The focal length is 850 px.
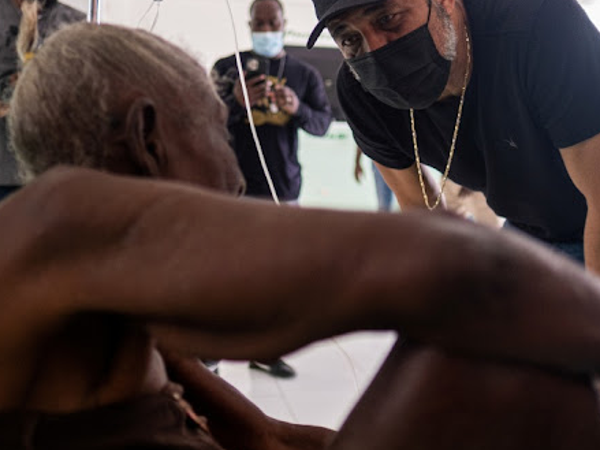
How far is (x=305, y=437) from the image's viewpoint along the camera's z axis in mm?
1270

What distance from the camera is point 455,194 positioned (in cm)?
553

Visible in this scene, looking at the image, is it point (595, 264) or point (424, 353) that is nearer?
point (424, 353)

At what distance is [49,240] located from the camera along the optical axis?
0.73 m

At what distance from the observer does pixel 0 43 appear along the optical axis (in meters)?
2.89

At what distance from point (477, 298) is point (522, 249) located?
62mm

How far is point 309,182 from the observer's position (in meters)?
9.86

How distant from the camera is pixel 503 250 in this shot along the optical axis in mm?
701

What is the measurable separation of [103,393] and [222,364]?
2.81 meters

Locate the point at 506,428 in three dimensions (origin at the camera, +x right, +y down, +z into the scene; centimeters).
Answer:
(18, 17, 72)

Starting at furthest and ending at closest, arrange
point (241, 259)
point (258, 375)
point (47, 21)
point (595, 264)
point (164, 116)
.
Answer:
point (258, 375)
point (47, 21)
point (595, 264)
point (164, 116)
point (241, 259)

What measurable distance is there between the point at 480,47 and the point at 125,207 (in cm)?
115

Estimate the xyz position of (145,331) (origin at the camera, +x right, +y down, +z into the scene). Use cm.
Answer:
(-16, 11, 88)

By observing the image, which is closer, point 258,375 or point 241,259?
point 241,259

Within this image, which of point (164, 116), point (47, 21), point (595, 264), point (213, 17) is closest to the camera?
point (164, 116)

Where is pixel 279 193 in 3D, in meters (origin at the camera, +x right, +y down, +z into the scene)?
(-0.09, -0.14, 3.91)

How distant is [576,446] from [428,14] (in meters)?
1.09

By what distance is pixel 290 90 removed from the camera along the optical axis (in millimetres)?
3869

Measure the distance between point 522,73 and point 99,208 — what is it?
1.12m

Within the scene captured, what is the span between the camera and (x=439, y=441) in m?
0.73

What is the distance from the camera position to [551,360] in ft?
2.34

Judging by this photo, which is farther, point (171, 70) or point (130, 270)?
point (171, 70)

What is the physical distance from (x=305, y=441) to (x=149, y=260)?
64 centimetres
